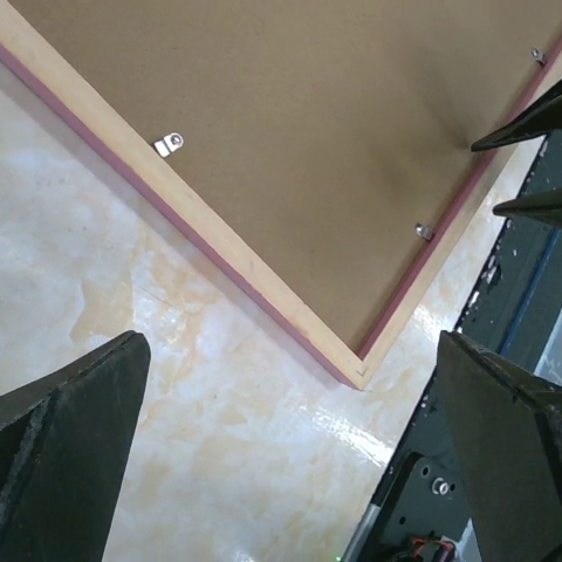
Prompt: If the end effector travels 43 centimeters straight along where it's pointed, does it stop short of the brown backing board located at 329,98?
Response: No

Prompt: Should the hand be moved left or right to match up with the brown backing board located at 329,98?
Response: Right

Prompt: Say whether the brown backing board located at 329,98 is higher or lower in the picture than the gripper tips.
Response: Higher

